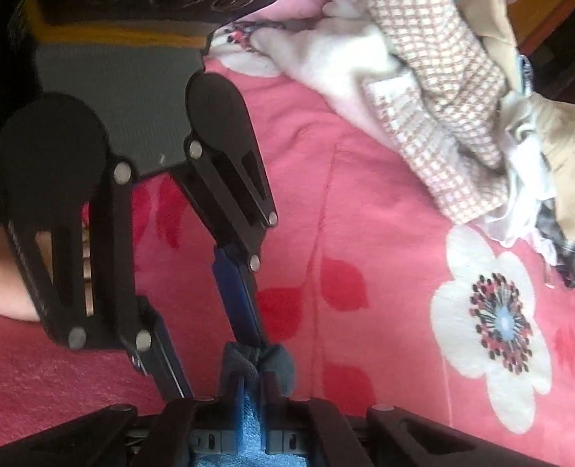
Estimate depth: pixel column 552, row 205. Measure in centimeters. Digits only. 46.4
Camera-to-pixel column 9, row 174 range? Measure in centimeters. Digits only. 8.7
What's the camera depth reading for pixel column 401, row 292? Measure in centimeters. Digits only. 32.0
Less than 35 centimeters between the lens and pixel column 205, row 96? yep
